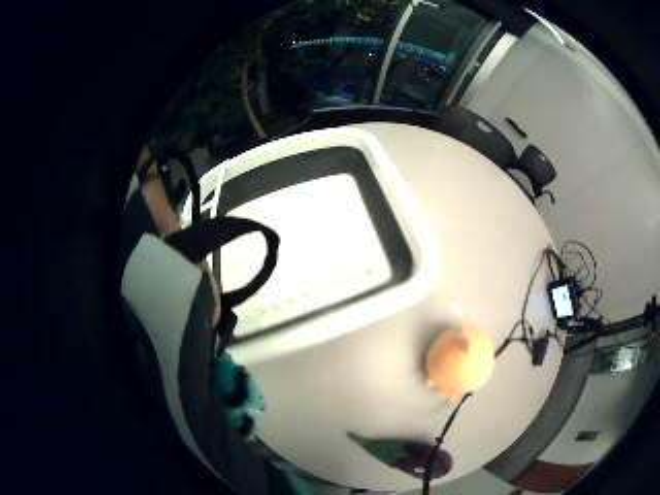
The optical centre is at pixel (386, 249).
Input: Estimate the distance from the camera to the surface at 343,376. (Unit: centimeters)
Output: 21.4 centimeters
Input: How far does the surface at 504,279 lie from the point of view of this shot, in centimeters?
Output: 33.4 centimeters
Input: Estimate depth: the surface at 487,199. (Unit: centimeters)
Output: 41.6 centimeters
Input: How much farther off is the surface at 498,345 than the surface at 314,384, in centimeters?
Output: 8.2 centimeters
